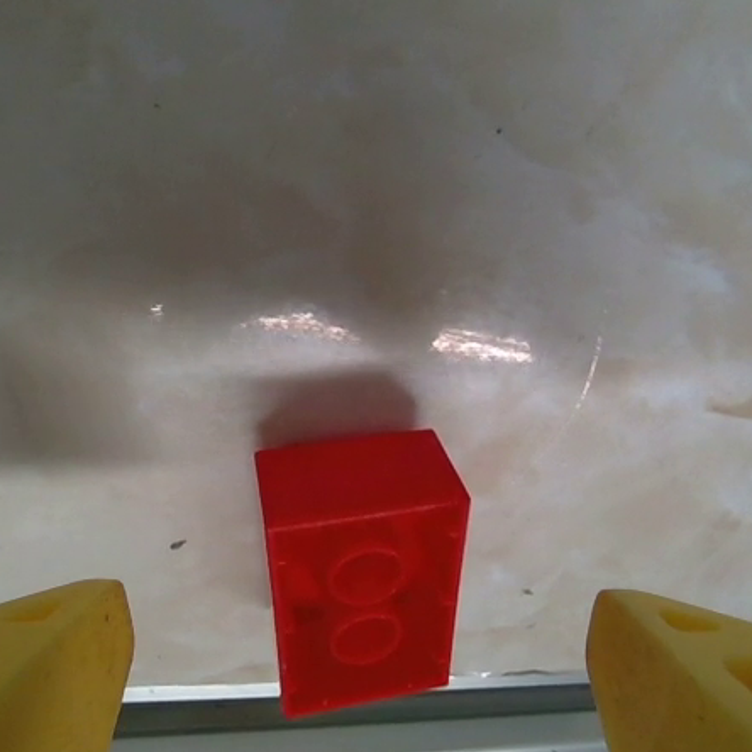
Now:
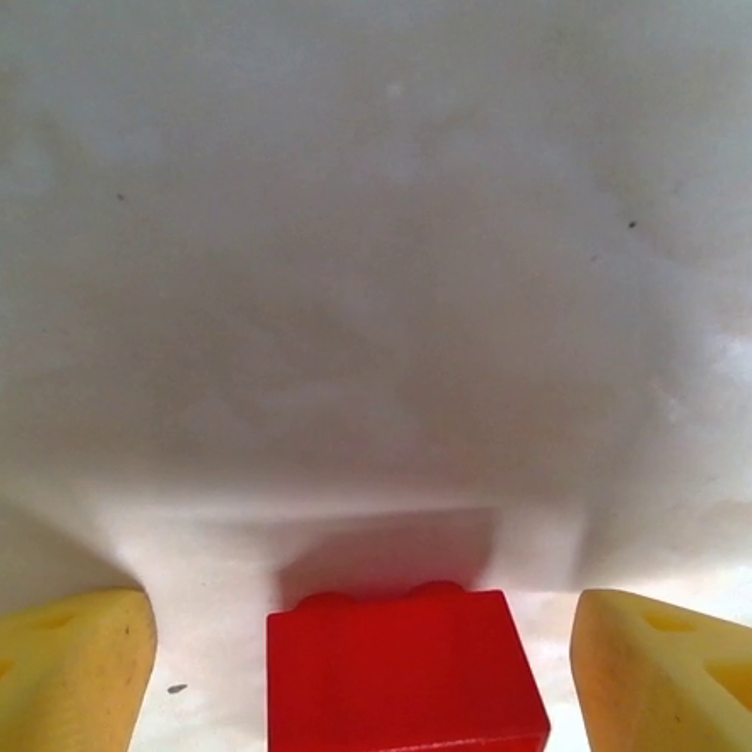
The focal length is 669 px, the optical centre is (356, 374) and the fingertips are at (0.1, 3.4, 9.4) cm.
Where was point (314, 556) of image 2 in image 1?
[288, 406]
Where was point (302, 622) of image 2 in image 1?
[282, 454]
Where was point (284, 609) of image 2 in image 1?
[268, 448]
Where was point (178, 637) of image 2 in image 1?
[182, 489]
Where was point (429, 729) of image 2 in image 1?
[385, 504]
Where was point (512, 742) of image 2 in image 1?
[443, 510]
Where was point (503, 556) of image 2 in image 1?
[432, 408]
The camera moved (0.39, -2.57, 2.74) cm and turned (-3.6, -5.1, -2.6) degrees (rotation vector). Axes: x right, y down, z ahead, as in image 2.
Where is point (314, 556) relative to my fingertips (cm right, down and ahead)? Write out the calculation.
Same point in image 1: (288, 406)
Lens distortion: small
Corrected for the turn = (288, 406) rotated by (3.6, 5.1, 2.6) degrees = (347, 362)
Shift in y = 362 - 556 = -194 px
Pixels from centre = 362 - 374 = -12 px
Depth = (focal length * move down - pixels from centre * move ahead) / shift = (669 * (-2.57) - (-12) * 2.74) / (-194) = (-1719.33 - (-32.88)) / (-194) = -1686.45 / (-194) = 8.7 cm
Right of the camera = (x - centre x) * depth / focal length = (314 - 356) * 8.7 / 669 = -0.5 cm
Down from the camera = (y - centre y) * depth / focal length = (556 - 374) * 8.7 / 669 = 2.4 cm
Offset = (right, down, depth) - fingertips = (-0.5, 2.4, 8.7) - (0.1, 3.4, 9.4) = (-0.6, -1.0, -0.7) cm
Would the fingertips close on that exact spot? maybe
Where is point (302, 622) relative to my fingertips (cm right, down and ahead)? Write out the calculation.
Same point in image 1: (282, 454)
Lens distortion: small
Corrected for the turn = (282, 454) rotated by (3.6, 5.1, 2.6) degrees = (340, 409)
Shift in y = 409 - 622 = -213 px
Pixels from centre = 409 - 374 = 35 px
Depth = (focal length * move down - pixels from centre * move ahead) / shift = (669 * (-2.57) - 35 * 2.74) / (-213) = (-1719.33 - 95.9) / (-213) = -1815.23 / (-213) = 8.5 cm
Right of the camera = (x - centre x) * depth / focal length = (302 - 356) * 8.5 / 669 = -0.7 cm
Down from the camera = (y - centre y) * depth / focal length = (622 - 374) * 8.5 / 669 = 3.2 cm
Offset = (right, down, depth) - fingertips = (-0.7, 3.2, 8.5) - (0.1, 3.4, 9.4) = (-0.8, -0.2, -0.9) cm
Would the fingertips close on that exact spot? yes
